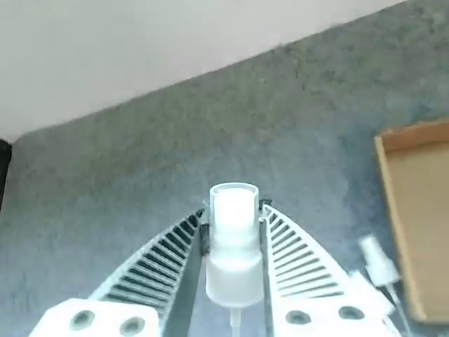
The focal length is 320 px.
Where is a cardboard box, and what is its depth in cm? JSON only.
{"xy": [412, 152], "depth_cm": 29.9}
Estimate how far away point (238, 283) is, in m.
0.13
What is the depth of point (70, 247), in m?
0.42
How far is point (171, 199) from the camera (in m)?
0.38
